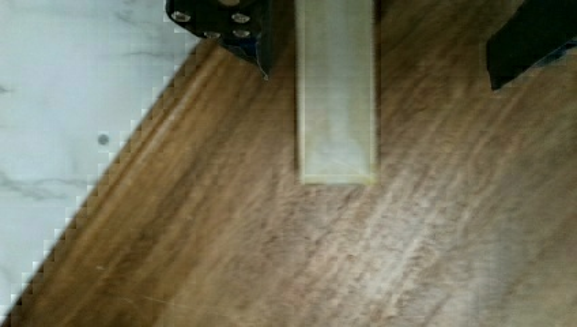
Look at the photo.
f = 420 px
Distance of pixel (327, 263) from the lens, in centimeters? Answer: 20.3
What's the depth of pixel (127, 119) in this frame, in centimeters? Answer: 23.2
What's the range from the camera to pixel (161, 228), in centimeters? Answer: 21.3
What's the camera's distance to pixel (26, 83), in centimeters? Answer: 24.0
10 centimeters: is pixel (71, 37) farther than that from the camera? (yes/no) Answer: Yes.
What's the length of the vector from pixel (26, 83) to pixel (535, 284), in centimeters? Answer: 28.5
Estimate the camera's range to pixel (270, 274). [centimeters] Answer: 20.6
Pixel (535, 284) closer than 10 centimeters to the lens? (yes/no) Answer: No.
